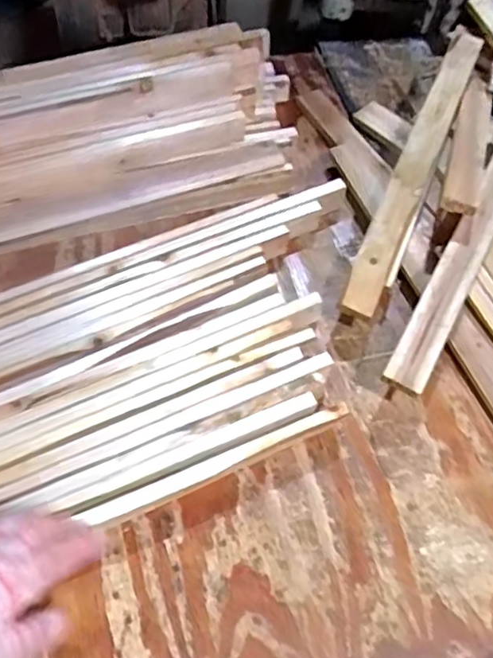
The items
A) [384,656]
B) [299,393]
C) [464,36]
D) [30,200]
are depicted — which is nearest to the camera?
[384,656]

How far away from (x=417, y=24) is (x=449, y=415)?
2.398 ft

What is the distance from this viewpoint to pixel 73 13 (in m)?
1.174

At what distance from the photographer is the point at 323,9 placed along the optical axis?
3.149 ft

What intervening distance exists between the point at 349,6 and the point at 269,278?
57.9 centimetres

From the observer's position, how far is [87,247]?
0.727m

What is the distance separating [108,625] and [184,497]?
123mm

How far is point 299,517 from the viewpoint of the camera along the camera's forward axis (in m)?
0.572

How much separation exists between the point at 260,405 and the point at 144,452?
0.385ft

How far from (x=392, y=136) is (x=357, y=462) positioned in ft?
1.510

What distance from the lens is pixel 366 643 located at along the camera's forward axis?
520mm

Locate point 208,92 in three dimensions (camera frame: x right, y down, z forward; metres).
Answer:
(-0.046, -0.289, 0.735)

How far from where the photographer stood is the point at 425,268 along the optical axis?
2.311ft

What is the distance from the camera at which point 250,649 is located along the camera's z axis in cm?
51.3

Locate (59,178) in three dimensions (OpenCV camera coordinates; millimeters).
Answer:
(-217, -174, 696)

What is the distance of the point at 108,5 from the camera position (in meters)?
1.174

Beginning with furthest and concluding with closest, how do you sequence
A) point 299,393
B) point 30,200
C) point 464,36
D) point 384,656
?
1. point 464,36
2. point 30,200
3. point 299,393
4. point 384,656

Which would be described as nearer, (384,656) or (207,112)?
(384,656)

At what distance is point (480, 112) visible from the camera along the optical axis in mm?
800

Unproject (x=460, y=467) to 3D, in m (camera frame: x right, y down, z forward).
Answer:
(0.210, 0.136, 0.604)

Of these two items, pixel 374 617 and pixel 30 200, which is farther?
pixel 30 200

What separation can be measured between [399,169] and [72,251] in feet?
1.333

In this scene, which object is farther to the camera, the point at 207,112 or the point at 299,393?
the point at 207,112
